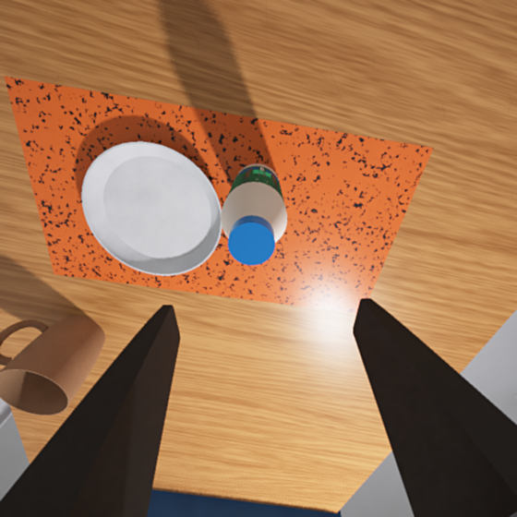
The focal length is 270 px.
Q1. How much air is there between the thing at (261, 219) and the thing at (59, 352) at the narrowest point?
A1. 27.9 cm

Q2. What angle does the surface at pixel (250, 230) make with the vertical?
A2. 90 degrees

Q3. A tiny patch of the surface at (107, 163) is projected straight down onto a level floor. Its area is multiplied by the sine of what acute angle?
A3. 46 degrees

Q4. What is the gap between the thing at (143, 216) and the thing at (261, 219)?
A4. 1.5 cm

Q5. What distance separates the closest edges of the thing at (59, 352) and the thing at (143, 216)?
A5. 13.2 cm

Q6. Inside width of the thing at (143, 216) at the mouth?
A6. 15.0 cm

